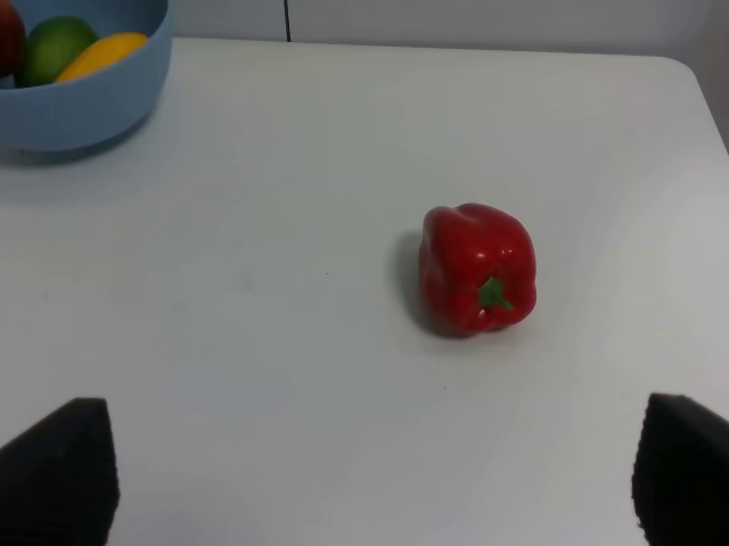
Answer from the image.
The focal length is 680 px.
With the bowl seen at (82, 113) as the goal, is the required motion of the bell pepper to the left or to the right in the image?
[A] left
[B] right
[A] left
vertically in the picture, does the bowl seen at (82, 113) go down or up to reach the bell pepper?
[A] up
[B] down
[B] down
Is the width of the bell pepper larger than 10 cm?
[A] Yes
[B] No
[B] No
